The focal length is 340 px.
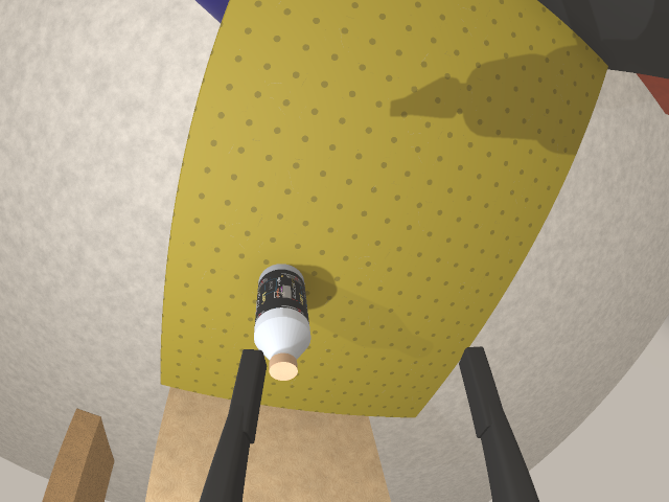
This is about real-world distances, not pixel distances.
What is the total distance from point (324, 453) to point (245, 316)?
520 millimetres

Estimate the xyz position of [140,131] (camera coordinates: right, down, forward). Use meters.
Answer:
(-0.782, -0.483, 1.151)

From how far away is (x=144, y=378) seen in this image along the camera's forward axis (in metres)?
1.763

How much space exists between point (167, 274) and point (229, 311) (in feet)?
0.359

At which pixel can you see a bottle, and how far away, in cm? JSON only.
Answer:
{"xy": [281, 319], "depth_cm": 36.4}

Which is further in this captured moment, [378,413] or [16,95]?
[16,95]

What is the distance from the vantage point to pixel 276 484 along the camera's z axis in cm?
65.0

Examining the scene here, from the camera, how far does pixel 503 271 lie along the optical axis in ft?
1.758

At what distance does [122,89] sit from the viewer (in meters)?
1.056

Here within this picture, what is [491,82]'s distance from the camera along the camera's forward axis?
38.3 centimetres

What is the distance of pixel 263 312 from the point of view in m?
0.381

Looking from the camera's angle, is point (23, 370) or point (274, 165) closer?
point (274, 165)

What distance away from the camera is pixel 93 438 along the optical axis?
68.32 inches

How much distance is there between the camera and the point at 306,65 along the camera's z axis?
1.153ft

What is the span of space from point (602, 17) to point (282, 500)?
1.050 meters

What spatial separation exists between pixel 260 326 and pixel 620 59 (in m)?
0.652

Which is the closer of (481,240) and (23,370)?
(481,240)

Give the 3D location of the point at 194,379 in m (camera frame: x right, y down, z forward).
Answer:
(-0.257, 0.236, 0.555)
